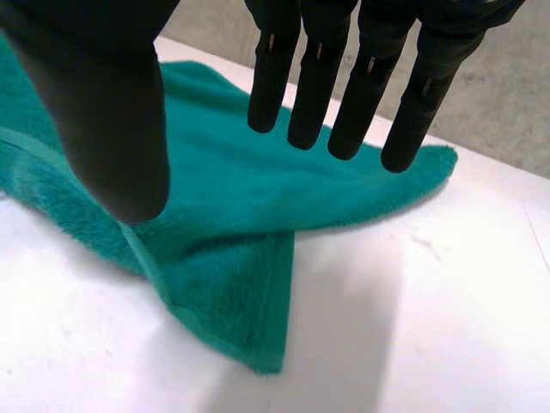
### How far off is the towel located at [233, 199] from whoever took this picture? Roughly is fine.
26 centimetres

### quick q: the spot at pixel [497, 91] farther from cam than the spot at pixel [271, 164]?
Yes

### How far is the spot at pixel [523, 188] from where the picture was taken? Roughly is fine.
48 centimetres

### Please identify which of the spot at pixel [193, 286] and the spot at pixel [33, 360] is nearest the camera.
The spot at pixel [33, 360]

